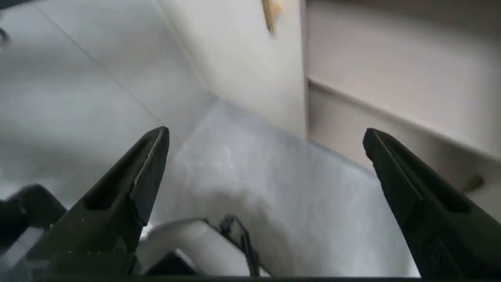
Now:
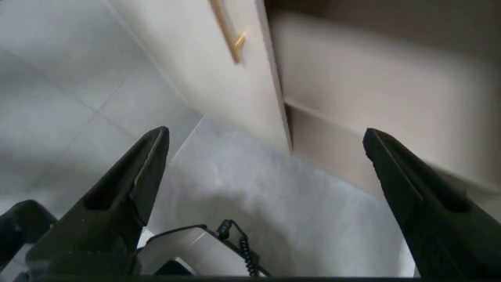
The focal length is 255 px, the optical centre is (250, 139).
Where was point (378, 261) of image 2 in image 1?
[383, 257]
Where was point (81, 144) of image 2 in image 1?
[88, 131]
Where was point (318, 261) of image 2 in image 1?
[321, 257]
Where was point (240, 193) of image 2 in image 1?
[247, 183]
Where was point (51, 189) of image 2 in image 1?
[56, 175]
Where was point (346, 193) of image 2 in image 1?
[352, 189]
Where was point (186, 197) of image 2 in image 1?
[190, 190]
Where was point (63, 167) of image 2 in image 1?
[68, 154]
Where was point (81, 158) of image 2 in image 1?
[87, 146]
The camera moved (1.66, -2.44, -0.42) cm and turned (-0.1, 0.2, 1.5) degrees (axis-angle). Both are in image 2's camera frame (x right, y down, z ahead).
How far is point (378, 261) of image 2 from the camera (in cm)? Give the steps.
Match in image 1: (383, 257)
Lens distortion: small
Without the rotation = (383, 257) rotated by (0.1, -0.2, -1.5) degrees = (385, 253)
Parallax in y = 253 - 261 = -8 px, too small to triangulate
Depth ≈ 69.0 cm
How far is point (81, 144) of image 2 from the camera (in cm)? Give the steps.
Match in image 1: (88, 131)
Lens distortion: small
Without the rotation = (88, 131) rotated by (0.1, -0.2, -1.5) degrees = (87, 135)
Parallax in y = 135 - 144 = -9 px, too small to triangulate
Depth ≈ 69.7 cm
